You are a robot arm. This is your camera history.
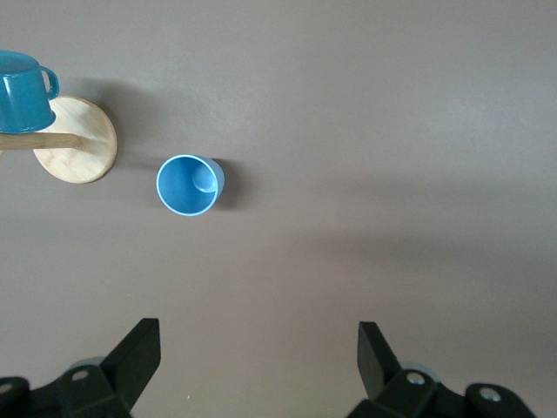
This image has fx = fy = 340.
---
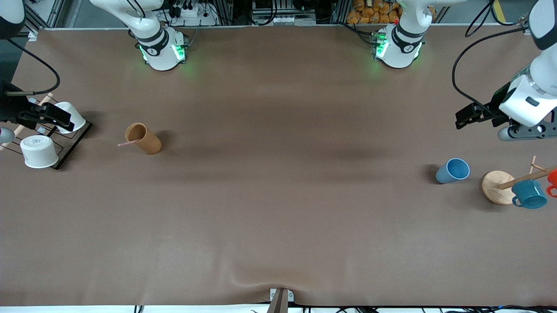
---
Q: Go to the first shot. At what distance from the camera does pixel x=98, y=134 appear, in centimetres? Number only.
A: 50.9
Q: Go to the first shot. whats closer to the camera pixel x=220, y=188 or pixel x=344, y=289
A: pixel x=220, y=188
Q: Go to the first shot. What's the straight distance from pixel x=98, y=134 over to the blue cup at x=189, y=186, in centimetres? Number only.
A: 15.9
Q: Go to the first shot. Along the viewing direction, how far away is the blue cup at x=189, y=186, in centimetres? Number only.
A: 51.6
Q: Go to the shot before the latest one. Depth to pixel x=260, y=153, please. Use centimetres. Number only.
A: 51.7
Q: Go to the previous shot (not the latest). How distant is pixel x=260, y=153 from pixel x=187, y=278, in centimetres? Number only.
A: 24.4
